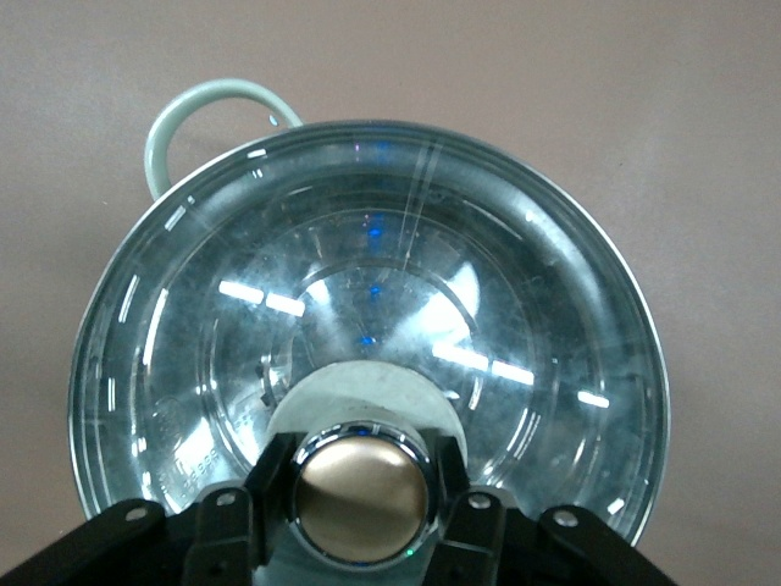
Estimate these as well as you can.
(1) Can I get the width of the tan knob? Measure in centimetres. Digits only.
Solution: 3.6
(2) Hey, which is nearer the camera, the lid or the tan knob?
Solution: tan knob
(3) I need the actual distance from the tan knob @ x=361, y=508 to the lid @ x=366, y=280, not the on-screen one. Measure in centimetres. Digits only.
Solution: 9.7
